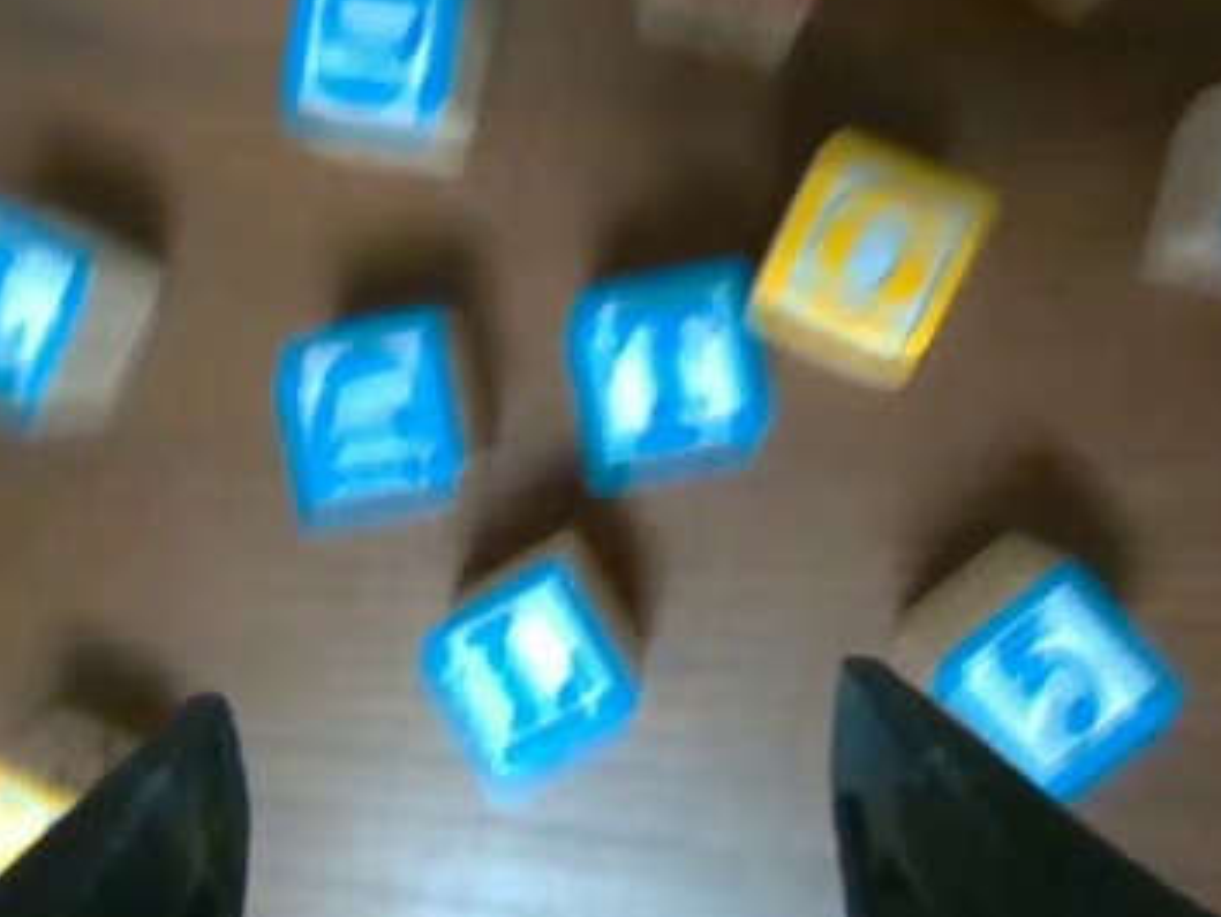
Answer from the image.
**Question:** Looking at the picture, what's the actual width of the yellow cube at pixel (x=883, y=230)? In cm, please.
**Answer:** 3.0 centimeters.

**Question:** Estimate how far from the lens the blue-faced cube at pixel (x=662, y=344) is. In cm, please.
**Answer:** 19.1 centimeters.

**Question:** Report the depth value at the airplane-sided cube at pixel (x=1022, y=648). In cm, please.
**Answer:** 18.3 centimeters.

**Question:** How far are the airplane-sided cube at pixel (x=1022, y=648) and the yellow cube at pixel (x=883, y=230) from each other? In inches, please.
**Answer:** 2.8 inches.

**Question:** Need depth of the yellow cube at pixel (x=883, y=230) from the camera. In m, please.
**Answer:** 0.185 meters.

